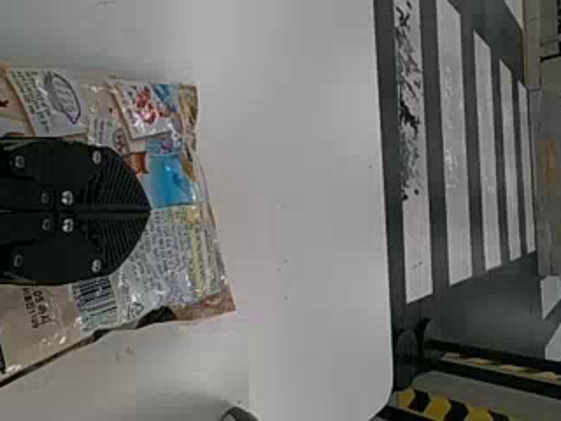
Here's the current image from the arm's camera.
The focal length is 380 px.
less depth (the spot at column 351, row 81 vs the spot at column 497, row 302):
spot at column 351, row 81
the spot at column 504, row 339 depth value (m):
4.0
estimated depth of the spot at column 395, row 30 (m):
2.4
